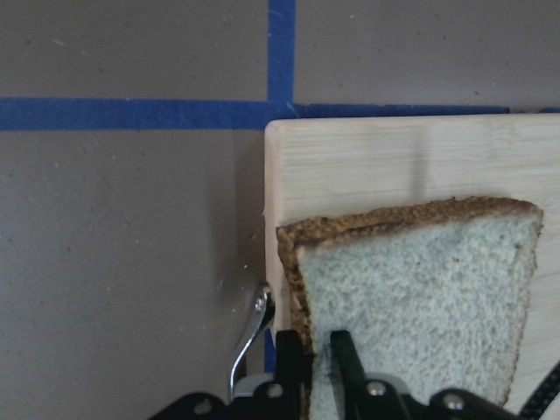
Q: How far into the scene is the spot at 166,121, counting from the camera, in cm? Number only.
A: 13.7
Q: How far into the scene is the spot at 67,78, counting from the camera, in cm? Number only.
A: 12.5
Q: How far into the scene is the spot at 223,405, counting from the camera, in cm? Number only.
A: 11.4
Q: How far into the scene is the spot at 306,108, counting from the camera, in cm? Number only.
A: 15.0
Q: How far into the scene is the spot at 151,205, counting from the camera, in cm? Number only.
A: 14.2
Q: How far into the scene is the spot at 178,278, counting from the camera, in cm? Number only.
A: 15.2
